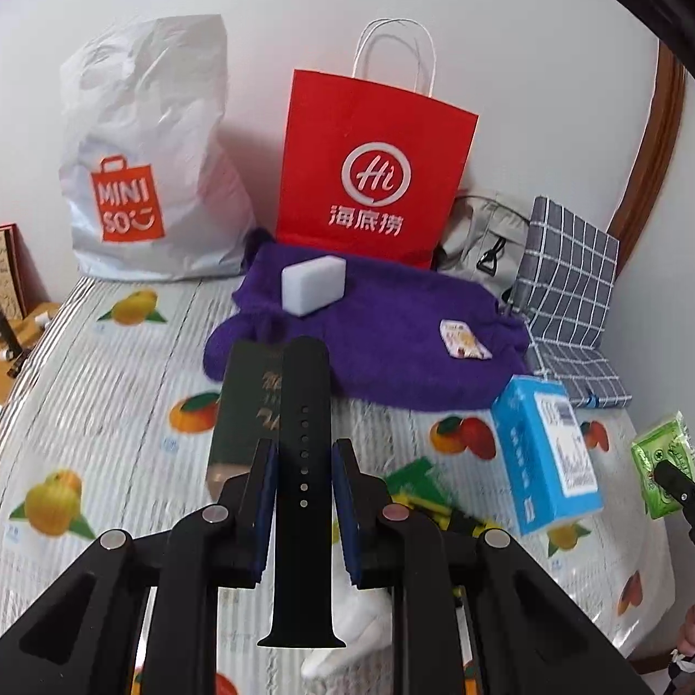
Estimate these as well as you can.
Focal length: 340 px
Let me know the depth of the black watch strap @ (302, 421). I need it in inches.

5.0 inches

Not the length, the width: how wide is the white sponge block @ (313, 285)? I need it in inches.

2.2 inches

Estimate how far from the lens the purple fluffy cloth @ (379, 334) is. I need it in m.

0.389 meters

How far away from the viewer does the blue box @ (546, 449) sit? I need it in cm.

24.4 centimeters

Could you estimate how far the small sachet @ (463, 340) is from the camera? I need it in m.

0.397 meters

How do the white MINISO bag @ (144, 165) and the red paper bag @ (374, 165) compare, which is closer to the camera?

The white MINISO bag

